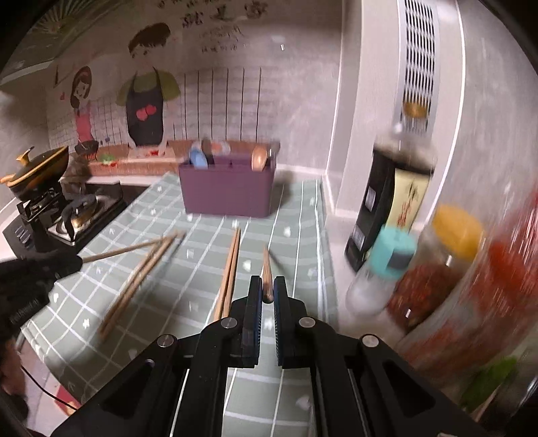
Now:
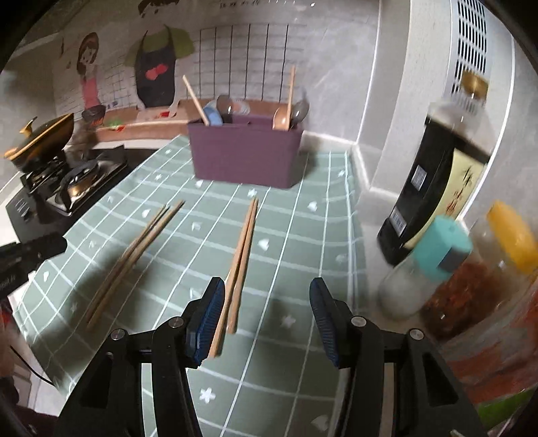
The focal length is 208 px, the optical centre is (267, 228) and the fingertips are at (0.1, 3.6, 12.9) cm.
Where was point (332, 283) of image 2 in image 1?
[304, 293]
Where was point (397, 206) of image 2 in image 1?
[357, 223]
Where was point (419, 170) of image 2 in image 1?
[371, 191]
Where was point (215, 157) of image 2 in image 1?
[202, 193]
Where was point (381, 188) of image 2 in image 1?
[344, 209]
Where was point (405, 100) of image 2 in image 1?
[358, 131]
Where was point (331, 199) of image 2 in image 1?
[303, 224]
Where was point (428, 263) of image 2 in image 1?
[379, 266]
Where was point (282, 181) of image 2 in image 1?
[261, 211]
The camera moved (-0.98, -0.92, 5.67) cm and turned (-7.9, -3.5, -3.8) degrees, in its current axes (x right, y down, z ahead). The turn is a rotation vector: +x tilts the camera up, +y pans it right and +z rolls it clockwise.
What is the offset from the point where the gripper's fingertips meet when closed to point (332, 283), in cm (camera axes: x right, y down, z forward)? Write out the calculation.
Same point in image 1: (304, 293)
Lens distortion: small
With the camera's turn undone = (304, 293) rotated by (7.9, 3.5, 3.8) degrees = (312, 266)
Parallax in x = 312 - 332 = -20 px
Pixels from centre = 312 - 267 = 45 px
Depth = (focal length * move right - pixels from centre * move ahead) / parallax = (208 * (-0.98) - 45 * 5.67) / (-20) = (-203.84 - 255.15) / (-20) = -458.99 / (-20) = 22.9 cm
Right of the camera: about 7.6 cm
Down from the camera: about 6.4 cm
From the fingertips = (right, down, depth) - fingertips = (7.6, 6.4, 22.9) - (0.1, 3.6, 12.9) = (7.5, 2.8, 10.0) cm
Would closing now pinch that exact spot? no
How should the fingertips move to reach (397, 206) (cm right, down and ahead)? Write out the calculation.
Same point in image 1: (357, 223)
Lens distortion: too large to triangulate
Depth by eye: about 22.5 cm
Right of the camera: about 16.4 cm
Down from the camera: about -2.8 cm
From the fingertips = (right, down, depth) - fingertips = (16.4, -2.8, 22.5) - (0.1, 3.6, 12.9) = (16.3, -6.4, 9.6) cm
Would closing now pinch that exact spot? no
